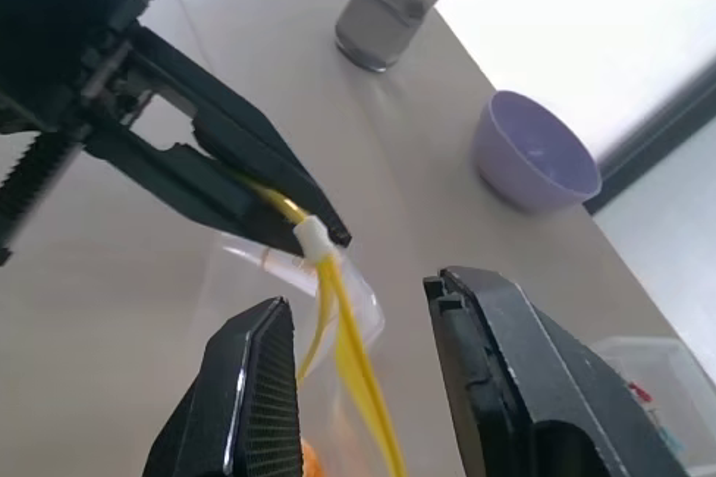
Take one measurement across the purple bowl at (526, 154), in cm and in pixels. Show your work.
True span ~ 12.3 cm
Edge pixels: (483, 110), (575, 203)
Span in pixels = sqrt((575 - 483)**2 + (203 - 110)**2) = 131 px
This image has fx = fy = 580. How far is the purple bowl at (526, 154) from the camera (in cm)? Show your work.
Depth = focal length * true span / span in pixels = 580 * 12.3 / 131 = 54.5 cm
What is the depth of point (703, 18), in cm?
76.1
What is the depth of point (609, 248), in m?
0.626
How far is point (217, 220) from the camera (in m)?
0.151
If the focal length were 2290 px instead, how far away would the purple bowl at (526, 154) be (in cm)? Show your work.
Depth = focal length * true span / span in pixels = 2290 * 12.3 / 131 = 215.0 cm
